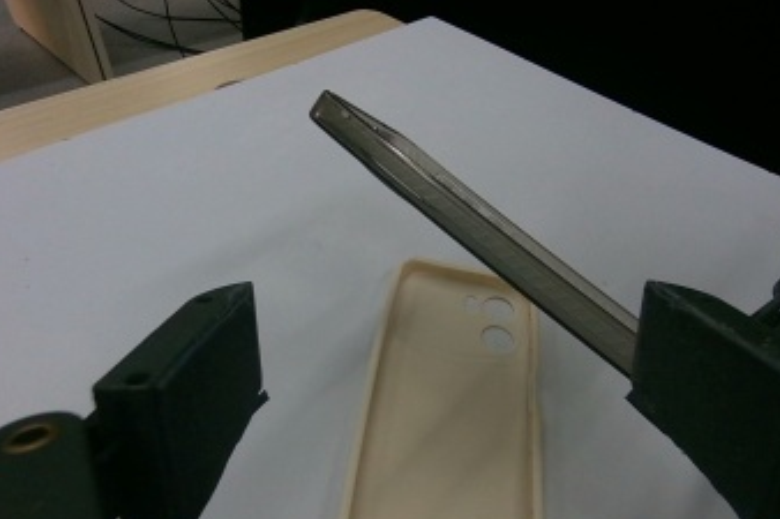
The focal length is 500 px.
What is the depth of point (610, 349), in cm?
14.5
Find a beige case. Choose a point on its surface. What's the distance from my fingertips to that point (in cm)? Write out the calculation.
Where the fingertips would meet: pixel (450, 307), depth ≈ 11.4 cm
Beige case: pixel (444, 476), depth ≈ 21.7 cm
Forward = object depth - fingertip depth = 21.7 - 11.4 = 10.3 cm
Right of the fingertips ≈ 0.6 cm
Down from the fingertips ≈ 8.0 cm
Distance = √(forward² + right² + down²) = √(10.3² + 0.6² + 8.0²) = 13.1 cm
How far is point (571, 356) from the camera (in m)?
0.27
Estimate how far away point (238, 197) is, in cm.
32.1
